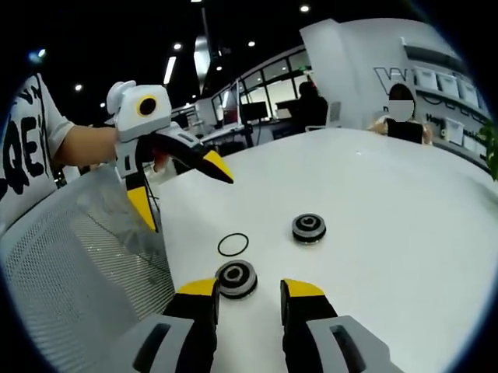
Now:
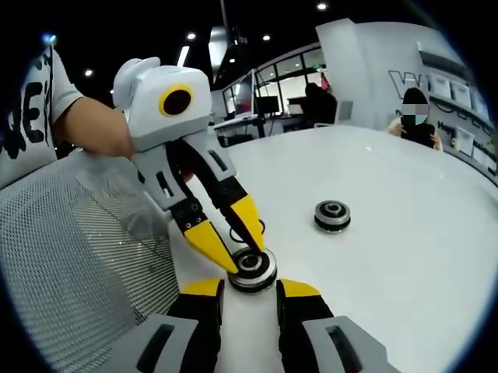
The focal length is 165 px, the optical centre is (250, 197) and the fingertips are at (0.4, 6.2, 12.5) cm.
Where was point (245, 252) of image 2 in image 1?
[230, 265]
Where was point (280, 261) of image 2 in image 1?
[260, 271]
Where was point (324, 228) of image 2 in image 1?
[301, 240]
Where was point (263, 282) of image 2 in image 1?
[246, 290]
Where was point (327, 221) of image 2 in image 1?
[303, 234]
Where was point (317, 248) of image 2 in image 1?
[293, 258]
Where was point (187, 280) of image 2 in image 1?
[182, 281]
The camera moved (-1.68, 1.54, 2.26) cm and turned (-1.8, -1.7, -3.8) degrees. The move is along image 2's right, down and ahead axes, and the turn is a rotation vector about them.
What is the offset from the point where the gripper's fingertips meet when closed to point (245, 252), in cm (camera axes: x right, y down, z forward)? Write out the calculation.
Same point in image 1: (230, 265)
Lens distortion: too large to triangulate
Depth ≈ 13.9 cm
Right of the camera ≈ -0.5 cm
Down from the camera ≈ 4.8 cm
Offset = (right, down, depth) - fingertips = (-0.5, 4.8, 13.9) - (0.4, 6.2, 12.5) = (-0.9, -1.4, 1.4) cm
Is that point where the fingertips would close? maybe
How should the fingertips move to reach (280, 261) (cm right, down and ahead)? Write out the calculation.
Same point in image 1: (260, 271)
Lens distortion: too large to triangulate
Depth ≈ 14.4 cm
Right of the camera ≈ 2.8 cm
Down from the camera ≈ 6.0 cm
Offset = (right, down, depth) - fingertips = (2.8, 6.0, 14.4) - (0.4, 6.2, 12.5) = (2.4, -0.2, 1.9) cm
Is that point where the fingertips would close? no
